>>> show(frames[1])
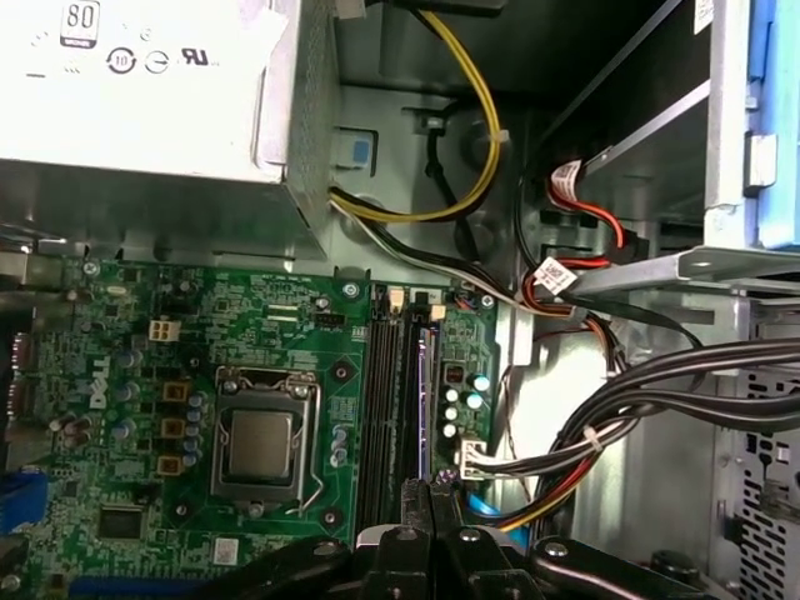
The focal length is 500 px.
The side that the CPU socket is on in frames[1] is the left.
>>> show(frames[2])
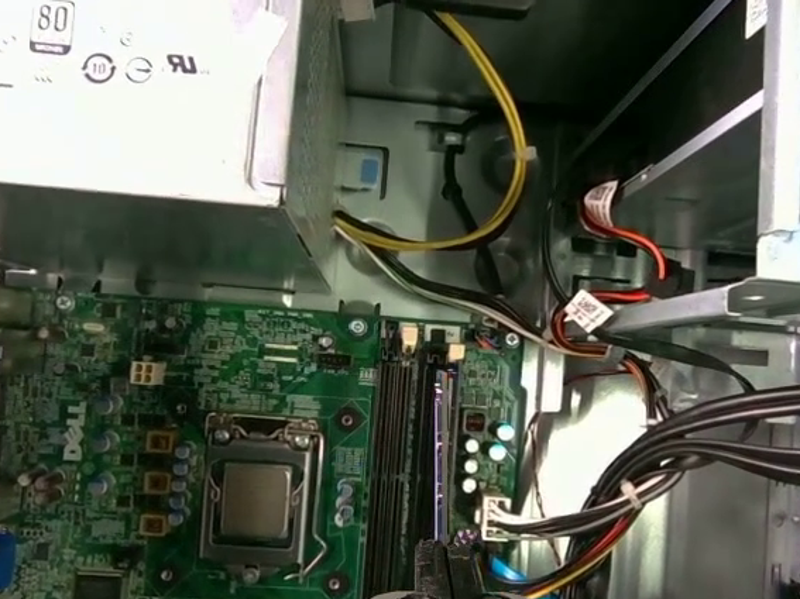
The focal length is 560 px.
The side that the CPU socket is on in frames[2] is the left.
